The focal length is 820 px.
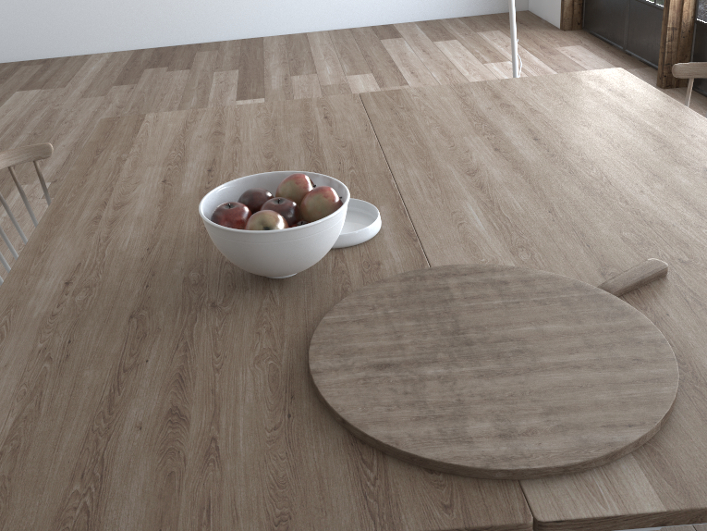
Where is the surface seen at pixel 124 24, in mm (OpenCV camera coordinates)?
(-2108, -2214, 7215)

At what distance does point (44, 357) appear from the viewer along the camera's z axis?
4.90ft

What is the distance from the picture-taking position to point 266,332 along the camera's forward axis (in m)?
1.54

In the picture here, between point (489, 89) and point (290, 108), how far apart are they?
688mm

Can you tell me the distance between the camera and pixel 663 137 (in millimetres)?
2325

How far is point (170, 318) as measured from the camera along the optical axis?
160 cm

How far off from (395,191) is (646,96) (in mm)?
1045

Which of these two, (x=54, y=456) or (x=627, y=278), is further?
(x=627, y=278)

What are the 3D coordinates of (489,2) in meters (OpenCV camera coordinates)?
(1.24, -2.42, 7.51)

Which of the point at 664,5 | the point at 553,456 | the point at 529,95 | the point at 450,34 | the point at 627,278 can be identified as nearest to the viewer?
the point at 553,456

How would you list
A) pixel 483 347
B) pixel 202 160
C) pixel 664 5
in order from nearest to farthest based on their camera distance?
pixel 483 347 < pixel 202 160 < pixel 664 5

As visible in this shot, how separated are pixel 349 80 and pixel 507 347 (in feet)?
15.4

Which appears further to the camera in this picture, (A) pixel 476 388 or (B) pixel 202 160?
(B) pixel 202 160

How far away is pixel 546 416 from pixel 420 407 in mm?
183

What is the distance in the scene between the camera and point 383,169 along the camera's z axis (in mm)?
2233

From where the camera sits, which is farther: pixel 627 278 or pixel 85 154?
pixel 85 154

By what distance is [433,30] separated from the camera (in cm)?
714

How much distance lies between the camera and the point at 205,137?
258 cm

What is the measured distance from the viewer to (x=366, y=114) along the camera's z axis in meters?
2.68

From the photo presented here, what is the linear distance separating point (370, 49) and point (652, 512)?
5.92 meters

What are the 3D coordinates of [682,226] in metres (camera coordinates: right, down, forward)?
(0.70, -0.09, 1.84)

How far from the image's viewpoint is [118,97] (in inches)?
231

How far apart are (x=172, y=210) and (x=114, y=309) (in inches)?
19.2
